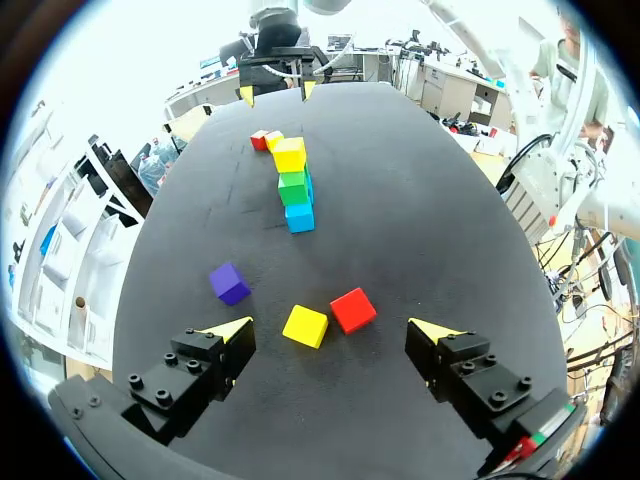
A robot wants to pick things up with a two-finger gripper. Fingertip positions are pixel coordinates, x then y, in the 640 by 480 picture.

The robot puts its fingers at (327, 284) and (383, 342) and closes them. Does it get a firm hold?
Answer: Yes

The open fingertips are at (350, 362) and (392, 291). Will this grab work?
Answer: No

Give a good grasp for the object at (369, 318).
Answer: [[339, 292], [367, 338]]

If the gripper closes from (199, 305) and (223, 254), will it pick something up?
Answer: No

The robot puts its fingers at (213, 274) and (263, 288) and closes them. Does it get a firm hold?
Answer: Yes

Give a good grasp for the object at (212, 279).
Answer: [[215, 299], [252, 274]]

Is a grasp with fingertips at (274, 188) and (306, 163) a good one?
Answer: No

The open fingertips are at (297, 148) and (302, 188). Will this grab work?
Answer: Yes

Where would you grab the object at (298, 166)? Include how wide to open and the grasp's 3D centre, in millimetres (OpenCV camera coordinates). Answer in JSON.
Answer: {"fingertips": [[270, 174], [314, 169]], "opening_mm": 52, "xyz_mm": [-44, -84, 232]}

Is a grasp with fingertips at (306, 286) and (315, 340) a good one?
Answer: No

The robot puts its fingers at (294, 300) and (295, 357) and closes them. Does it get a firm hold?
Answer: Yes

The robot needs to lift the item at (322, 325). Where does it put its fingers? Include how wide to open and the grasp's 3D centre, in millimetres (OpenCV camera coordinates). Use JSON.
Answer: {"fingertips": [[283, 319], [335, 339]], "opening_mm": 55, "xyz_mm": [-20, 81, 189]}

